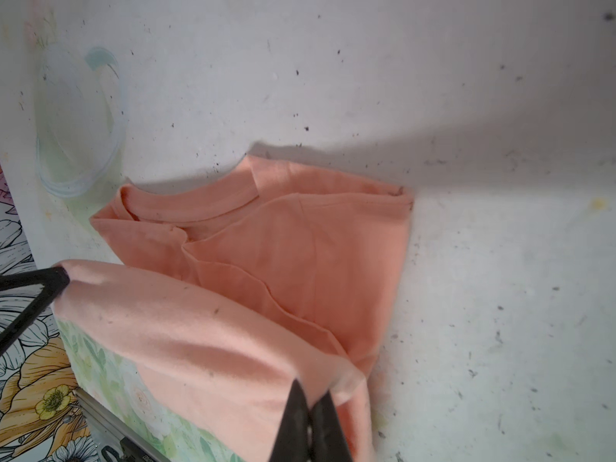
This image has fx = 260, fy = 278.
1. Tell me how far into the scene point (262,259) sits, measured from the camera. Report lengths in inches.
Somewhere near 7.3 in.
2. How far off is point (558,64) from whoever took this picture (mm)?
Point (558,64) sits about 101 mm away.
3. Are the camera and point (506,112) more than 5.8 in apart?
no
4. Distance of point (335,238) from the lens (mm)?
I'd say 157 mm.
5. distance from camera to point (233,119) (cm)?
Depth: 18.3 cm.
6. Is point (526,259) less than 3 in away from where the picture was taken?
no
